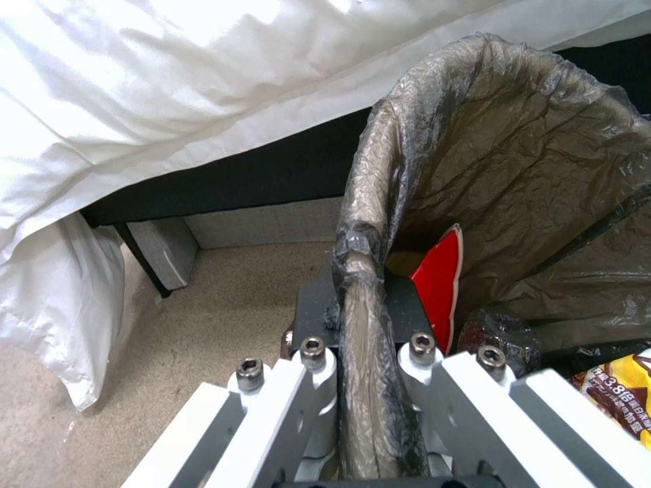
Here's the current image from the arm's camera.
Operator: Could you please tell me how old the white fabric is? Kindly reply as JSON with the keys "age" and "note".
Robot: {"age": null, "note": "I'm sorry, but the fabric's age can't be told from a photo."}
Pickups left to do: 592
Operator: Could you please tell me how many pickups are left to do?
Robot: 592 pickups are left.
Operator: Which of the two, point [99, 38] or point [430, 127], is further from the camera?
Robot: Point [99, 38]
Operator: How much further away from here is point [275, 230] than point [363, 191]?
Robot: 608 mm
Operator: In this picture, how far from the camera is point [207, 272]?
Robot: 732 mm
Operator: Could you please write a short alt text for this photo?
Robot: A robotic gripper holds the rim of a bin lined with a dark plastic bag, beside white bedding.
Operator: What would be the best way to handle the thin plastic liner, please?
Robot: Gently, to avoid tearing it.
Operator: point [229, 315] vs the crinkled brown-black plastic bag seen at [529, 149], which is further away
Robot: Point [229, 315]
